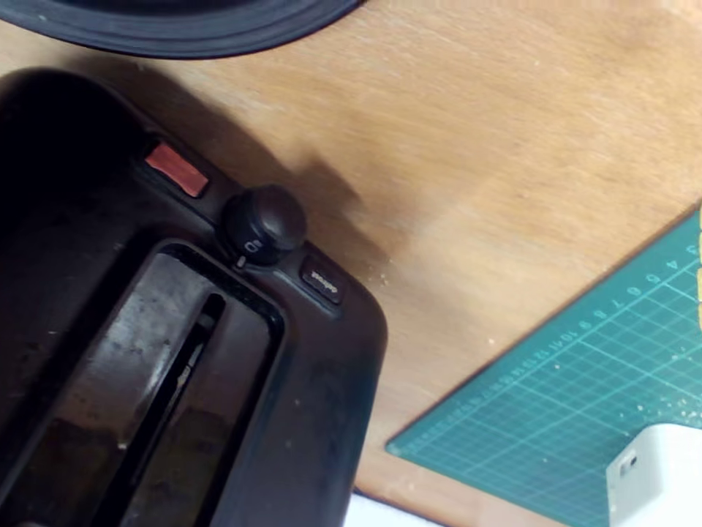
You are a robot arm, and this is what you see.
Query: How far is the round knob from where the picture was taken?
Result: 268 millimeters
Query: Looking at the round knob, how wide is it?
Result: 39 millimeters
